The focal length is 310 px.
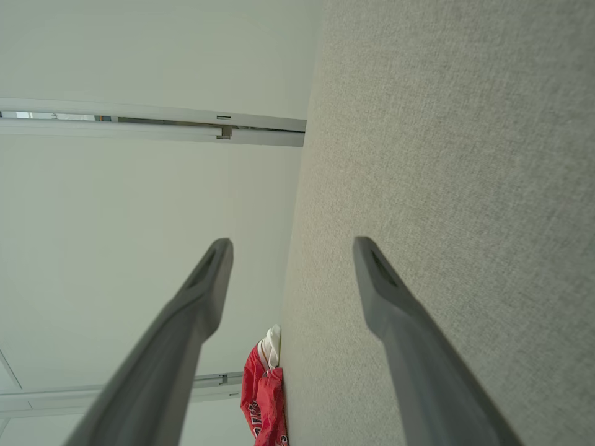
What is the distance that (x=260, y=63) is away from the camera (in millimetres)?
723

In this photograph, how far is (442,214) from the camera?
0.179 m

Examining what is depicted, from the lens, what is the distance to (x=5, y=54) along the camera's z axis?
1.945 ft

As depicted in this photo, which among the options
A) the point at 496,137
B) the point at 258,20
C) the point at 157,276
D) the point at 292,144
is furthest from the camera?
the point at 157,276

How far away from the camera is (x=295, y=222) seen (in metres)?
0.491

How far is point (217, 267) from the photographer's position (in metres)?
0.093

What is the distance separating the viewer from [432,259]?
0.186 m

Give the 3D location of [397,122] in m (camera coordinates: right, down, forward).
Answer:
(0.069, -0.069, 0.215)

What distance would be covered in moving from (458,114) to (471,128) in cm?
1.2

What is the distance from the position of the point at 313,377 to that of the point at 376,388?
0.538 ft

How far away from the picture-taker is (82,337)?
1008 millimetres

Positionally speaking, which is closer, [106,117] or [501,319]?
[501,319]

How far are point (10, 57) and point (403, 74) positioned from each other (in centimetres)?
83.3

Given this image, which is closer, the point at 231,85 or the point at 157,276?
the point at 231,85

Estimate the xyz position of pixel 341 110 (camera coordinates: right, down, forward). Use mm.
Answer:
(44, -111, 305)

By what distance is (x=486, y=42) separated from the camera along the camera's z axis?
0.486ft

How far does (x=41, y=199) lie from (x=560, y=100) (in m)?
0.997

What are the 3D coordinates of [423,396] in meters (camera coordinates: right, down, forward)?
(0.025, 0.035, 0.062)

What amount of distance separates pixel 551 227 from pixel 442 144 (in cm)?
7.1

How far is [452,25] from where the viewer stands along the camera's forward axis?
167 mm

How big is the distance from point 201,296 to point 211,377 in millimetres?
1349

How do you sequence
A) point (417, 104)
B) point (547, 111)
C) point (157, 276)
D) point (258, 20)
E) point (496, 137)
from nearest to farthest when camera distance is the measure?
point (547, 111) → point (496, 137) → point (417, 104) → point (258, 20) → point (157, 276)

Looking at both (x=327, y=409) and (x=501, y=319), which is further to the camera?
(x=327, y=409)
